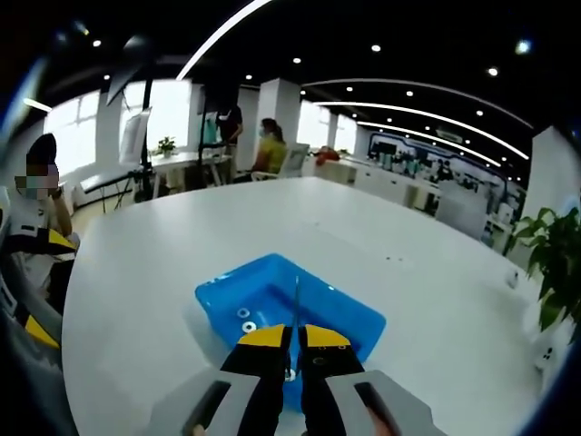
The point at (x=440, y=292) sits 0.277 m from the camera.
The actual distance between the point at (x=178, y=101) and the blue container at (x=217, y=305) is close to 4.661 m.
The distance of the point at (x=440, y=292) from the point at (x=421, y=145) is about 5.598 m.
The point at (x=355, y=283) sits 0.299 m from the camera.
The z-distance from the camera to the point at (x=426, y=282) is 0.308 m.
